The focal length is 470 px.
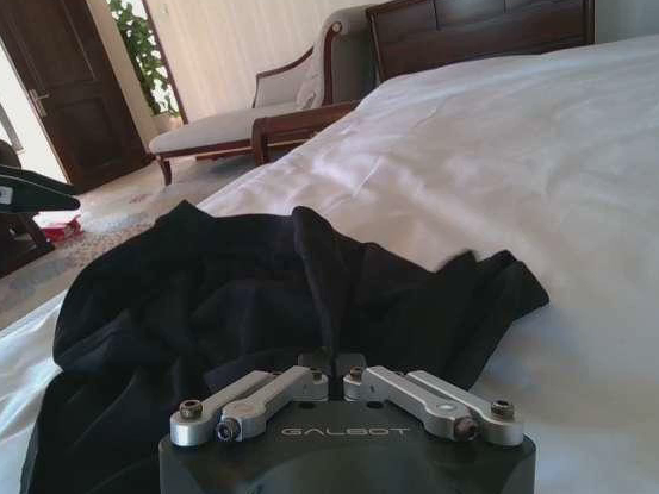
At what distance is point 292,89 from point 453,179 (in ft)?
10.627

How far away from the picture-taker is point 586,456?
207 mm

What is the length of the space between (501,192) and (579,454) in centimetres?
32.0

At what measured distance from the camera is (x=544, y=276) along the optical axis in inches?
13.21

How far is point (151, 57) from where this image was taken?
4.514m

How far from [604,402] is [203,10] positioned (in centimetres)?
415.1

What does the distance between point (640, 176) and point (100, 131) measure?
15.795 feet

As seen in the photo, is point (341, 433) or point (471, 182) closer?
point (341, 433)

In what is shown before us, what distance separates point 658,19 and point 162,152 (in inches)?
129.29

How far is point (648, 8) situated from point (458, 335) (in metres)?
3.180

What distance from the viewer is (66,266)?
2.533m

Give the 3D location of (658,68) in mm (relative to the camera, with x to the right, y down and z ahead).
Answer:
(521, -284, 765)

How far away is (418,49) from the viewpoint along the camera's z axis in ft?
9.003

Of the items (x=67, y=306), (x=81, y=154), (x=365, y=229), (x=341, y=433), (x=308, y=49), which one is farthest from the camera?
(x=81, y=154)

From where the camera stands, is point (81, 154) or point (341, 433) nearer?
point (341, 433)

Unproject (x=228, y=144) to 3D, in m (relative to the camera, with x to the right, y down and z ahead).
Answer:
(-0.730, -0.739, 3.338)

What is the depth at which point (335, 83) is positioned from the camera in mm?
2838

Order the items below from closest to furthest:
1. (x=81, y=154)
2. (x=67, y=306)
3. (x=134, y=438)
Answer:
(x=134, y=438), (x=67, y=306), (x=81, y=154)

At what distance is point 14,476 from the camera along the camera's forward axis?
10.32 inches

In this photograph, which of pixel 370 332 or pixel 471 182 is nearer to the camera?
pixel 370 332

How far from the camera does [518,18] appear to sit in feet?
8.103

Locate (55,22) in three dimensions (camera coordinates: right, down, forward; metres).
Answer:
(-2.431, -2.003, 4.020)

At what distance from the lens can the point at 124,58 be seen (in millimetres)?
4554
